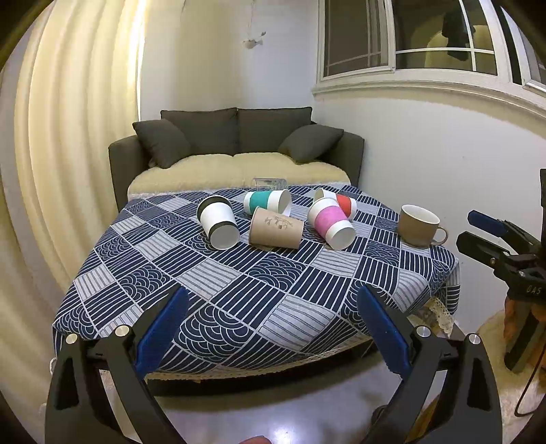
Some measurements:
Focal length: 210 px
Q: Point to a pink cup, then give the depth in metres.
A: <331, 222>, 0.370 m
Q: Tell which is farther away: point <270, 119> or the blue patterned tablecloth at <239, 290>.
A: point <270, 119>
Q: Locate a brown cup with one point.
A: <276, 229>
Q: Give me the depth of point <216, 103>.
A: about 1.318 m
Q: Give me the range from the camera to point <146, 226>.
A: about 0.424 m
